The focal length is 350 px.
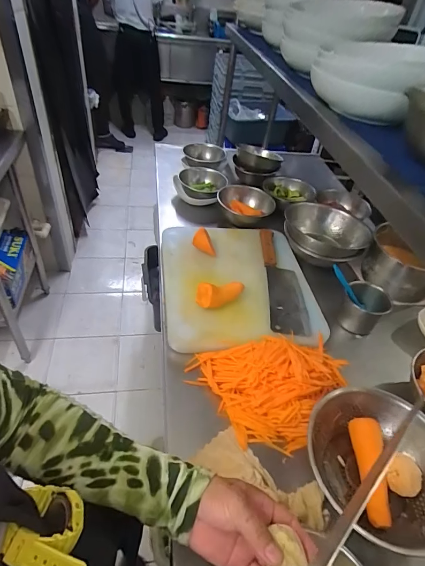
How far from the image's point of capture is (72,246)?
6.348 feet

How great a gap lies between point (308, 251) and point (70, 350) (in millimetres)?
1230

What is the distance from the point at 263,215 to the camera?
975 millimetres

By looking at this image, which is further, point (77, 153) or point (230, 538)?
point (77, 153)

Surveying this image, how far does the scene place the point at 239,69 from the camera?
214.1 cm

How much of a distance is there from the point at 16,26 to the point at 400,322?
1561 millimetres

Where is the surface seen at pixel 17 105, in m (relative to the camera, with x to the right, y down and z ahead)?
(-0.765, -0.697, 1.359)

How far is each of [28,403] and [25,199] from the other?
1388mm

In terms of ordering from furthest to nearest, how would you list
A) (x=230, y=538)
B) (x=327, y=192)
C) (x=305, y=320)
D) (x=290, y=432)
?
(x=327, y=192) > (x=305, y=320) > (x=290, y=432) > (x=230, y=538)

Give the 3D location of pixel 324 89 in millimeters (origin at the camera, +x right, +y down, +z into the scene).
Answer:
(174, -300, 536)

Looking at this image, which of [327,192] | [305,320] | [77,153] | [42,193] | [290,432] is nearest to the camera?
[290,432]

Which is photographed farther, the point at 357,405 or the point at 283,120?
the point at 283,120

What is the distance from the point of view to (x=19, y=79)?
1.325 metres

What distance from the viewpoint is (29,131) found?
143.0cm

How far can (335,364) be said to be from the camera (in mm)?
687

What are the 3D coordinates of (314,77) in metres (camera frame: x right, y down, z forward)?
(0.160, -0.323, 0.543)

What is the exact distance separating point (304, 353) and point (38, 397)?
47.3 centimetres

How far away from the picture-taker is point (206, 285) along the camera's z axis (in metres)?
0.712

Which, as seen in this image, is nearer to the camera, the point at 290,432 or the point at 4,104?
the point at 290,432

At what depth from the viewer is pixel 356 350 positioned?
30.17 inches

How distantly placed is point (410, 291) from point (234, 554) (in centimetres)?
69.3

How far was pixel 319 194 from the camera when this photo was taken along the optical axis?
1067 mm

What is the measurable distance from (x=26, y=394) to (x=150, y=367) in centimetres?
119.3
